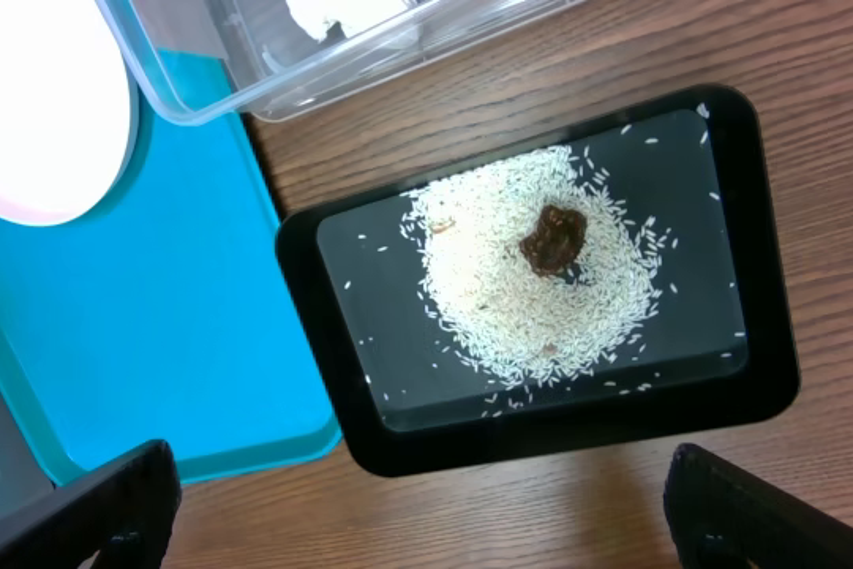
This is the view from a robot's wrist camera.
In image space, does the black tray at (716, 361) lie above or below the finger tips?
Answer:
In the frame, the black tray at (716, 361) is above the finger tips.
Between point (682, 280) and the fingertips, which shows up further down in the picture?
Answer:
The fingertips are further down in the picture.
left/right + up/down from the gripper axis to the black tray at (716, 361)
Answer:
It's 18.4 centimetres right and 10.5 centimetres down.
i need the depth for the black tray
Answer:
That's 31.7 centimetres.
